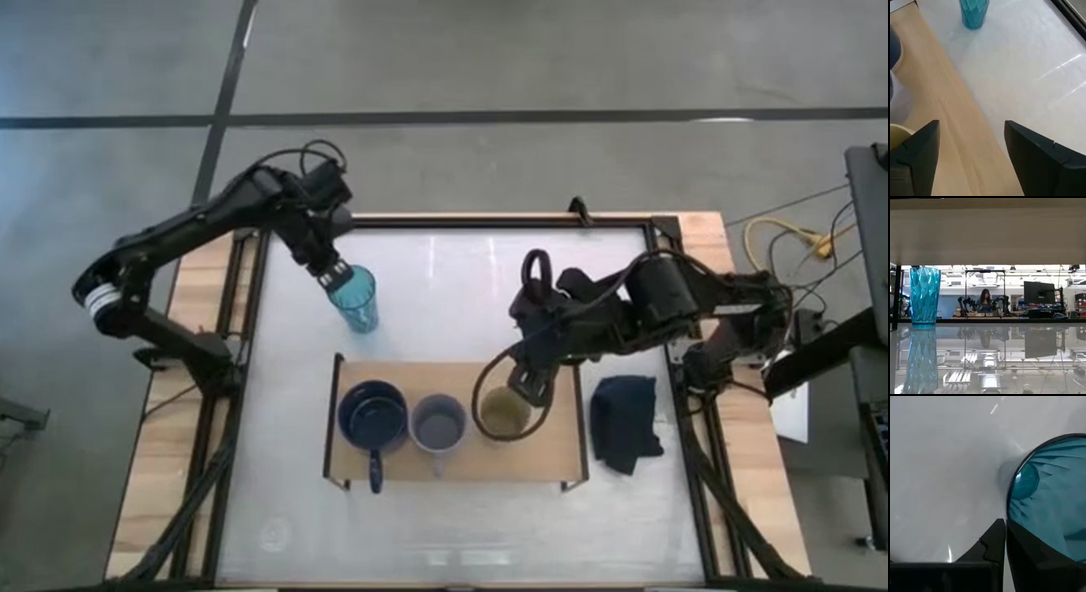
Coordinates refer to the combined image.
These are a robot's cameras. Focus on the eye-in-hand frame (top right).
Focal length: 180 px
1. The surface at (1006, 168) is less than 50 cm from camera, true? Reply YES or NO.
YES.
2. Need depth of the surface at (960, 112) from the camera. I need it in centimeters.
29.0 cm.
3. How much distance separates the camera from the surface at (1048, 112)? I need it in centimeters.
46.6 cm.
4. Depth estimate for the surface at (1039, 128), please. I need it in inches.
17.9 in.
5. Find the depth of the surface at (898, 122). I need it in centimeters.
25.0 cm.
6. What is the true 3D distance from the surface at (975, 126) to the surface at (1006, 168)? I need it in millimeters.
80 mm.
